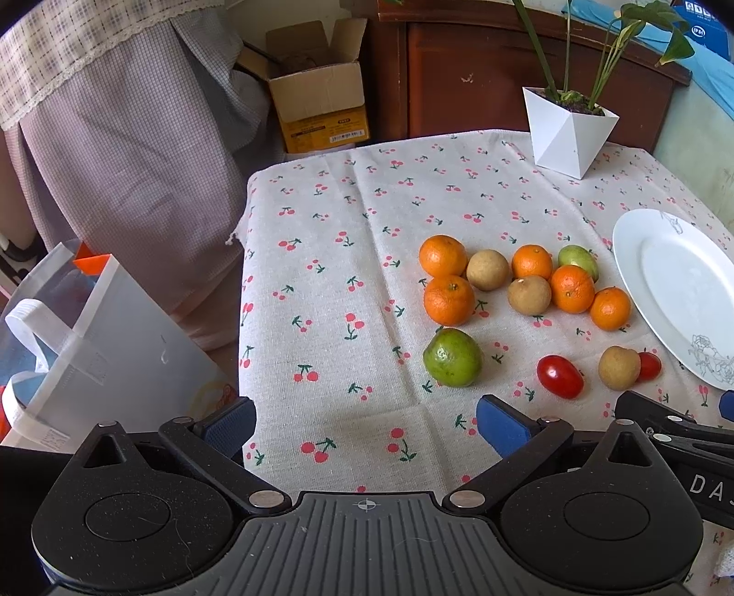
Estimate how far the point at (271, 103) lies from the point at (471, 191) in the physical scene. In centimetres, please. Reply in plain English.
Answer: My estimate is 32.0 cm.
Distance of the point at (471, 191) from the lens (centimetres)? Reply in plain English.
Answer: The depth is 29.4 cm.
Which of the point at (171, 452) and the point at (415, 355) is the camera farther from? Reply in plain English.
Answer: The point at (415, 355) is deeper.
